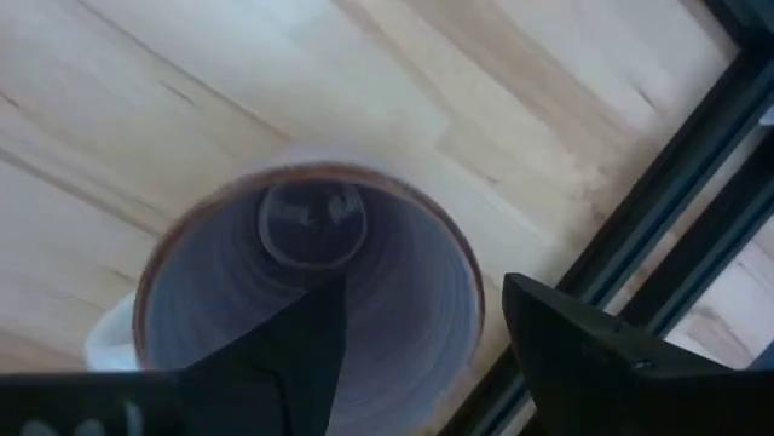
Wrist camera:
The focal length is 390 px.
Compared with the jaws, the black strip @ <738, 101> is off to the right.
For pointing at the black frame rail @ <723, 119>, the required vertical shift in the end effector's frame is up.
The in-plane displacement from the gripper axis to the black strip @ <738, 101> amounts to 17.4 centimeters right and 4.3 centimeters up.
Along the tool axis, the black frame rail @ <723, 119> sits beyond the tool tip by 11.6 centimeters.
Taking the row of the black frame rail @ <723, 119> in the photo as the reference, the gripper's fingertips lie below it.
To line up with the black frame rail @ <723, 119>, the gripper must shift right.
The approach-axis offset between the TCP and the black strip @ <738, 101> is 11.9 centimeters.
